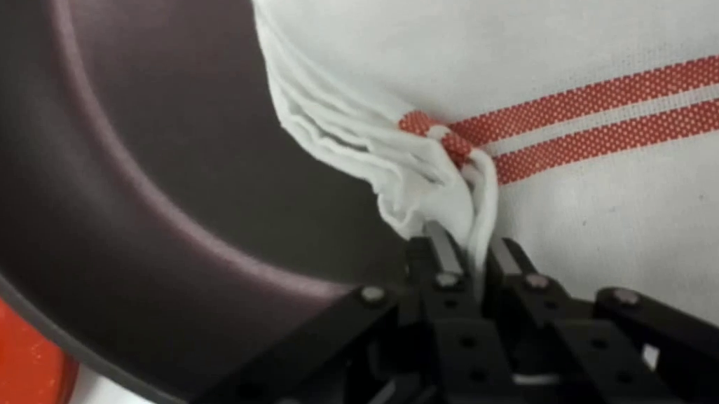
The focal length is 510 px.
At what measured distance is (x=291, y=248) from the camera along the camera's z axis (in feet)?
0.740

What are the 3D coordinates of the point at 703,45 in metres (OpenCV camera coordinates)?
(0.108, -0.049, 0.160)

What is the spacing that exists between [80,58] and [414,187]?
0.459 feet

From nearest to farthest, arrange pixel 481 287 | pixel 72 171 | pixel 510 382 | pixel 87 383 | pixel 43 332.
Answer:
pixel 510 382 → pixel 481 287 → pixel 43 332 → pixel 72 171 → pixel 87 383

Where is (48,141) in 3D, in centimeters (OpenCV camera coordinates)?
(-11.7, -2.3, 19.5)

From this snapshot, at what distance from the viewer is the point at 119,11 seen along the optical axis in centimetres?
19.7

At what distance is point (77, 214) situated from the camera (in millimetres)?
197

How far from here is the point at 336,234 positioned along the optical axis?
0.730 ft

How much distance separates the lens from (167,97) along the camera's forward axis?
8.15 inches

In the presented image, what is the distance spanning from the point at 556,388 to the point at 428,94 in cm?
10.5

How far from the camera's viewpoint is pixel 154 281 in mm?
206

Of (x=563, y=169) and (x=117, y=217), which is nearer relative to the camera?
(x=563, y=169)

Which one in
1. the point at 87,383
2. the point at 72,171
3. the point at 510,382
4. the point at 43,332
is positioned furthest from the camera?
the point at 87,383

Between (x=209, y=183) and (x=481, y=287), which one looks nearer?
(x=481, y=287)

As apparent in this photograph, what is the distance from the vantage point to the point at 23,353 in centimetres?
23.3

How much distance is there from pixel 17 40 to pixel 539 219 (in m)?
0.194

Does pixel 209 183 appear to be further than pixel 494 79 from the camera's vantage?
Yes

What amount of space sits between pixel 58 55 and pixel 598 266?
0.209 metres

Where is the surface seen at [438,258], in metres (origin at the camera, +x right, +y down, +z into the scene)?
(0.022, 0.016, 0.145)

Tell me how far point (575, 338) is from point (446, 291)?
33 millimetres

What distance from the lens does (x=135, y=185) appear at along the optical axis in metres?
0.212

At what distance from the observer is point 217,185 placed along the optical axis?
218 millimetres

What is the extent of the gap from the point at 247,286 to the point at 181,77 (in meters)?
0.090
